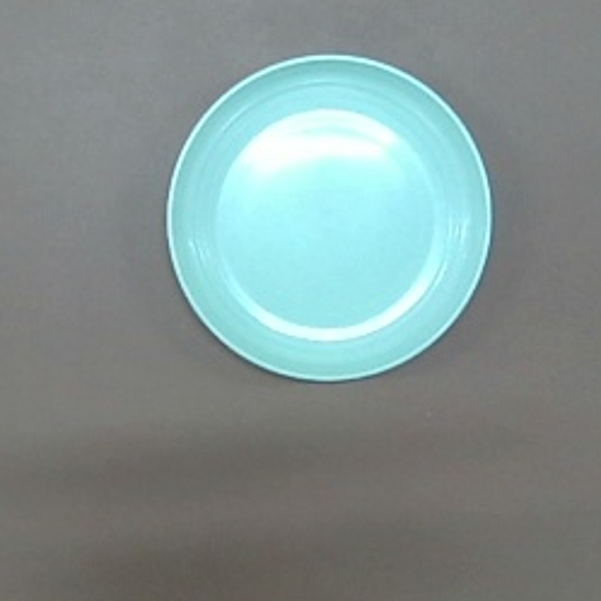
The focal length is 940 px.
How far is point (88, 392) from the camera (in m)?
0.603
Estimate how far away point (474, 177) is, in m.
0.571
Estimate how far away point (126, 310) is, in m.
0.598
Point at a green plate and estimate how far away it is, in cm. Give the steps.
Position in the image: (331, 187)
Opposite edges: (167, 218), (491, 218)
Apparent span = 491 - 167 = 324 px
Real span ≈ 19.7 cm
Depth = focal length * real span / apparent span = 940 * 19.7 / 324 = 57.2 cm
